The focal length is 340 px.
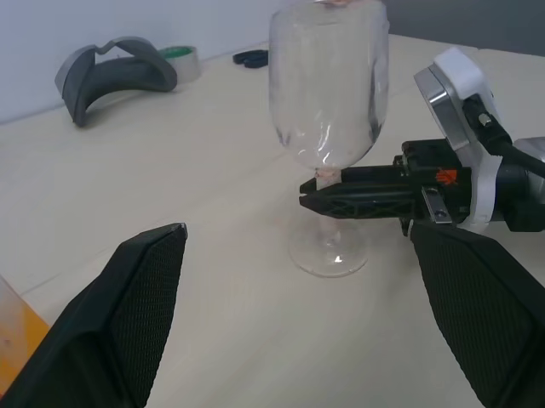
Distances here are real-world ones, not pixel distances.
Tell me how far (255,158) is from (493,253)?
1.050 feet

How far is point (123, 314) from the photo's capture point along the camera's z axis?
0.203 ft

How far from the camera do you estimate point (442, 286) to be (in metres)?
0.085

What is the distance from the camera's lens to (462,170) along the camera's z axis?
7.85 inches

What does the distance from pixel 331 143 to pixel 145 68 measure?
46.6 centimetres

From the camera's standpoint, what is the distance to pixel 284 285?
24.9 cm

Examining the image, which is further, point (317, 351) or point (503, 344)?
point (317, 351)

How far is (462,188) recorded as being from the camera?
7.94 inches

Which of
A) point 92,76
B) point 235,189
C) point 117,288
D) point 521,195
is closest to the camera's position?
point 117,288

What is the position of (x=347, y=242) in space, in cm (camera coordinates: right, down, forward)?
(5.8, 2.9, 27.0)

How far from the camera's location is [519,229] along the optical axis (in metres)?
0.203

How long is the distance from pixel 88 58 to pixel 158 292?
50.8cm

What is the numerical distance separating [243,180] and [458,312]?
28.7cm

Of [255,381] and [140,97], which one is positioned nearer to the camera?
[255,381]

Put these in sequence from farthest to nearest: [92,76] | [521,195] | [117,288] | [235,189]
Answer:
[92,76]
[235,189]
[521,195]
[117,288]

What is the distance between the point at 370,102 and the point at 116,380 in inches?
6.57

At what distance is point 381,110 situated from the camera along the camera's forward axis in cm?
18.6

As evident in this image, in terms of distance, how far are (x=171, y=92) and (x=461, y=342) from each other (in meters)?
0.575

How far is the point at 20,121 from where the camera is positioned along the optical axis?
52.2 centimetres

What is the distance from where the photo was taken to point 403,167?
0.229m

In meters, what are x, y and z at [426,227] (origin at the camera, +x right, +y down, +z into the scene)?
(0.043, 0.006, 0.094)

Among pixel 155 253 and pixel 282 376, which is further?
pixel 282 376

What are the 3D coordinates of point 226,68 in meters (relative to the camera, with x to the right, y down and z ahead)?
(-0.089, -0.261, 0.628)
